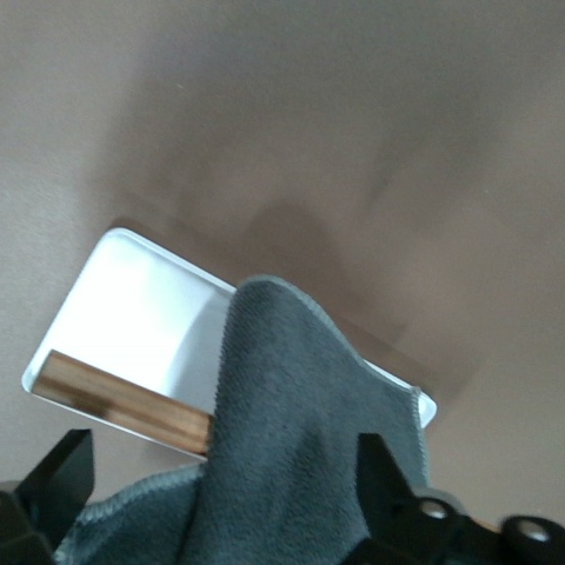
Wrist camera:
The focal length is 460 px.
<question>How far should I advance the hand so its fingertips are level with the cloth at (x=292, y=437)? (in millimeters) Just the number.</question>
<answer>5</answer>
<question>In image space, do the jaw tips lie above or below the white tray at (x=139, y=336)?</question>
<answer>below</answer>
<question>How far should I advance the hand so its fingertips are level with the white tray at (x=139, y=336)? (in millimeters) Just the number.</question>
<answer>84</answer>
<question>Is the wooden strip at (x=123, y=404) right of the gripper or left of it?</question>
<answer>left</answer>
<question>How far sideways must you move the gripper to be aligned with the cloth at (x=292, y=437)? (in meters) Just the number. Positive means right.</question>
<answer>0.024</answer>
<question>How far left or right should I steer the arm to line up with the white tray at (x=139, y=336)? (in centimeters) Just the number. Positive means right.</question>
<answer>-5.2</answer>
